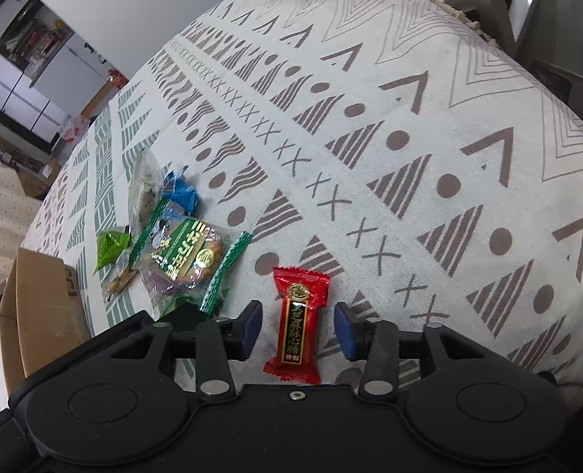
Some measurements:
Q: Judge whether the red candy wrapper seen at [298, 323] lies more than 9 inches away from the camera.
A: Nope.
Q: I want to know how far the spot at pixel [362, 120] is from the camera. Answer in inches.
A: 7.3 inches.
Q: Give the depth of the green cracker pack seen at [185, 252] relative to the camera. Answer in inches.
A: 7.1 inches.
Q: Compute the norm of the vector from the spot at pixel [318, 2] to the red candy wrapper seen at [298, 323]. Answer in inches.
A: 13.7 inches.
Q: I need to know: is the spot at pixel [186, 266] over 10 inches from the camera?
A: Nope.
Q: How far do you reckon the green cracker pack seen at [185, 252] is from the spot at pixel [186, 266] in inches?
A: 0.4 inches.
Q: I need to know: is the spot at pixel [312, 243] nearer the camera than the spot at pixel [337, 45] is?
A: Yep.
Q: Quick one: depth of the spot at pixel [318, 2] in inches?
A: 9.8 inches.
